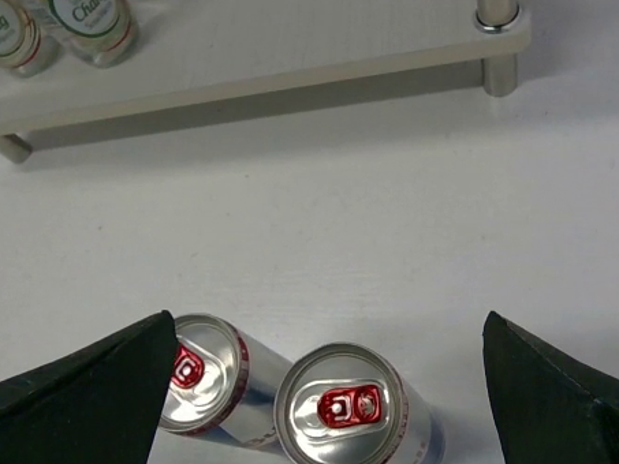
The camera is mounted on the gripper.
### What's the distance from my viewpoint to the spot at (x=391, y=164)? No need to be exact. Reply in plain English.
From the lens, the spot at (x=391, y=164) is about 16in away.

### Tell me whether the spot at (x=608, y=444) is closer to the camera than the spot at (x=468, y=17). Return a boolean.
True

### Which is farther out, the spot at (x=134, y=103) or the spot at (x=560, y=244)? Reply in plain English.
Of the spot at (x=134, y=103) and the spot at (x=560, y=244), the one sitting further away is the spot at (x=134, y=103).

